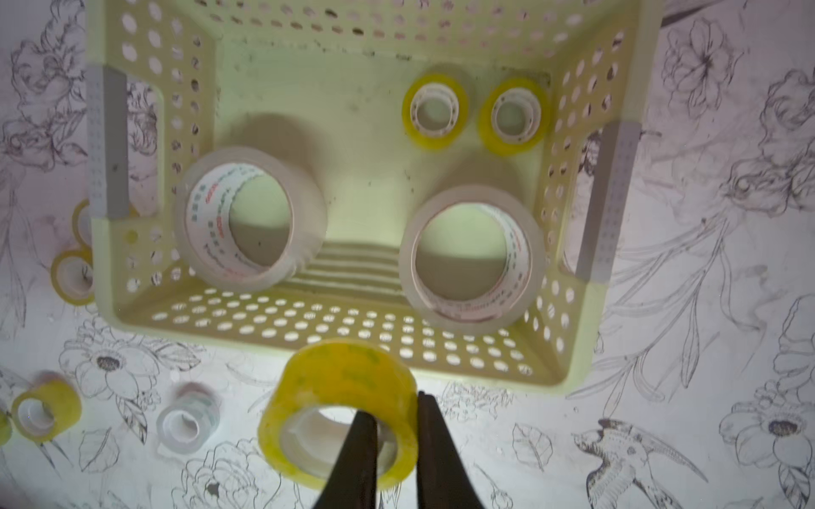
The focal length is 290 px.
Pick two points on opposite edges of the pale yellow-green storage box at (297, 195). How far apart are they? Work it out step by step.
Real size ≈ 29.8 cm
Edge pixels: (90, 195), (625, 195)
Size in the image = 625 - 90 = 535 px
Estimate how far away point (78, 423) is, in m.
0.29
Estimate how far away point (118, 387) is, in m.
0.28
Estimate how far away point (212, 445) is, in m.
0.28
